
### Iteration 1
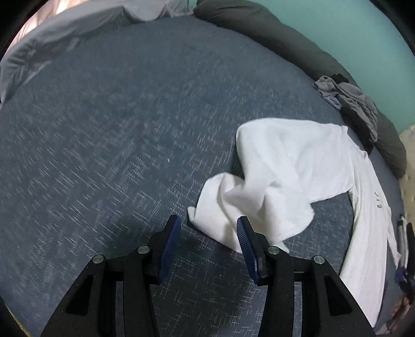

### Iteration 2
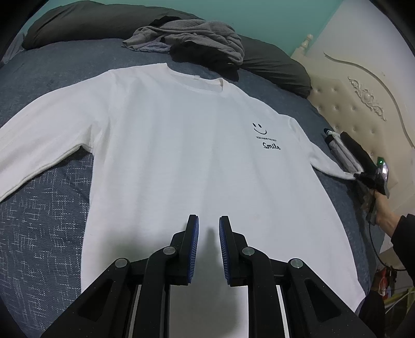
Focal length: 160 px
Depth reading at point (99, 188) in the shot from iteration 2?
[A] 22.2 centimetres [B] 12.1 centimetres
B
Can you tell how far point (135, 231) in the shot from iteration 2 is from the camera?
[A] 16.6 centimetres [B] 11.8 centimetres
B
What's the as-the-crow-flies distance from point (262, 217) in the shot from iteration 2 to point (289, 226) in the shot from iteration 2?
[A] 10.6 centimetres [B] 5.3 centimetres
B
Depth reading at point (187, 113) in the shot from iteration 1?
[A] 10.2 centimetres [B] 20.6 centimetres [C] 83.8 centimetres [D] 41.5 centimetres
B
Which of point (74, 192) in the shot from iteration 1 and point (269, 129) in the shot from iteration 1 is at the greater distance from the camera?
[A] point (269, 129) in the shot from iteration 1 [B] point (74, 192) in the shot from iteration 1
A
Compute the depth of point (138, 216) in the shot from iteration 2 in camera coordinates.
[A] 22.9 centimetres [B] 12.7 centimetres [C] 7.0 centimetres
B
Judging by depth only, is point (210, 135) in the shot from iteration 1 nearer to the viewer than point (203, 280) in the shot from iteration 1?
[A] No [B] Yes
A
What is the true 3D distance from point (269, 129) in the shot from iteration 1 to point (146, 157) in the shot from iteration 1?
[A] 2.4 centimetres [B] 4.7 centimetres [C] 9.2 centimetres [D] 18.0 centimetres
D
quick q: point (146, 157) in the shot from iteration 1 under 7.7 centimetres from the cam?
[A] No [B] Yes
A
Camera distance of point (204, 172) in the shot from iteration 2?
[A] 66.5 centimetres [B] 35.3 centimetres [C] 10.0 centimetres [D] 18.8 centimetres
D
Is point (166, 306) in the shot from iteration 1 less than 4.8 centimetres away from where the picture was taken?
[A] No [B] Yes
A
